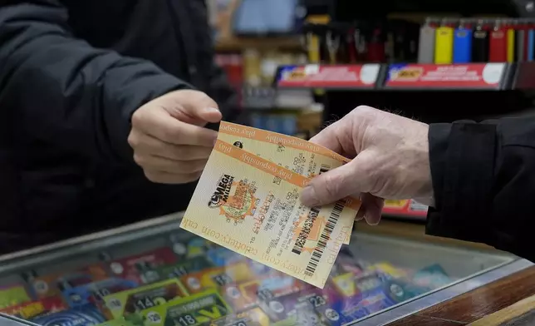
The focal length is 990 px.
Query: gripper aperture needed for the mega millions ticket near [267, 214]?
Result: About 10 centimeters.
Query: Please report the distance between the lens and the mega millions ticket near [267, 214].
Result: About 84 centimeters.
